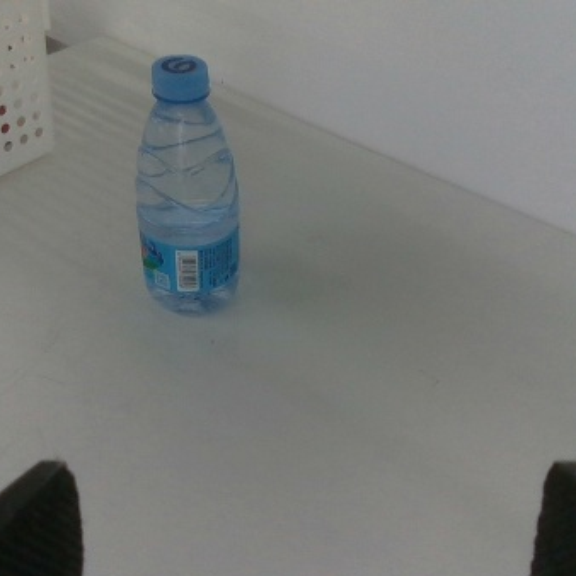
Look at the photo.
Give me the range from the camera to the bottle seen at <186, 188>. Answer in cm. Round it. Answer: 46
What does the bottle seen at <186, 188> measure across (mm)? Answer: 62
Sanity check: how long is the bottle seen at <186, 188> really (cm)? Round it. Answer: 17
